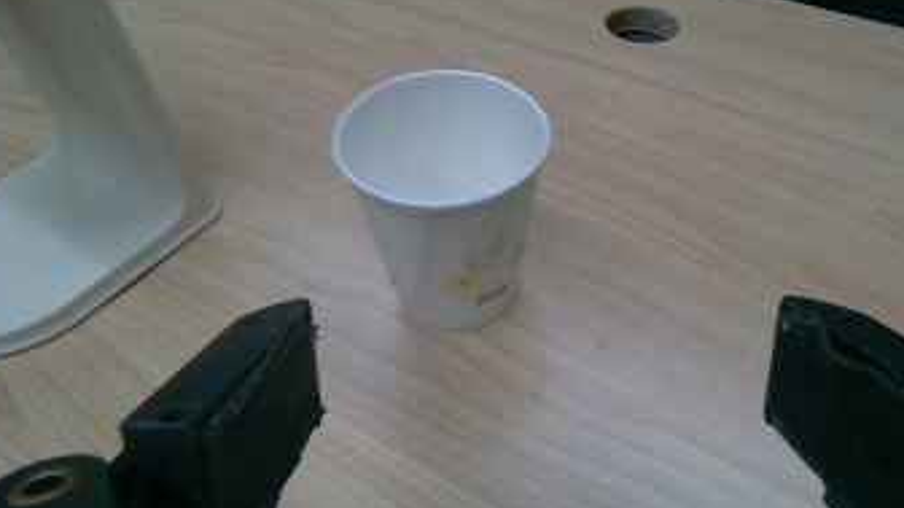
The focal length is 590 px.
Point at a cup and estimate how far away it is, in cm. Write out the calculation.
Pixel: (442, 135)
Edge pixels: (412, 72), (512, 298)
Span in pixels = sqrt((512 - 412)^2 + (298 - 72)^2) = 247 px
Physical span ≈ 9.4 cm
Depth = focal length * physical span / span in pixels = 590 * 9.4 / 247 = 22.5 cm
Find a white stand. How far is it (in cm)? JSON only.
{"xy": [49, 240], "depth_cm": 26.0}
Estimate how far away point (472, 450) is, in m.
0.208
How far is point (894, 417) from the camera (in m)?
0.069
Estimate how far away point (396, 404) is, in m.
0.219
